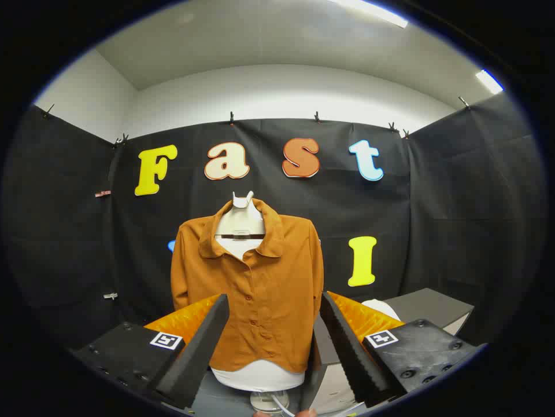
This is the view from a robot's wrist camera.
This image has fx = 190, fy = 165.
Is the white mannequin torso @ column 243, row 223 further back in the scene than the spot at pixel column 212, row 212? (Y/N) N.
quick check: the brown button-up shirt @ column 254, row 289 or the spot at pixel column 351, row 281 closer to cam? The brown button-up shirt @ column 254, row 289.
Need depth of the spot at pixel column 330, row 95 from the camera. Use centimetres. 107.8 centimeters.
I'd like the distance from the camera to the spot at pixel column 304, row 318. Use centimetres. 42.6 centimeters.
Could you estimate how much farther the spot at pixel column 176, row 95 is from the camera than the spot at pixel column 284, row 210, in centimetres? 15.1 centimeters.
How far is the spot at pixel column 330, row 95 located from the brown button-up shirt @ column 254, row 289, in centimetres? 139.7 centimeters.
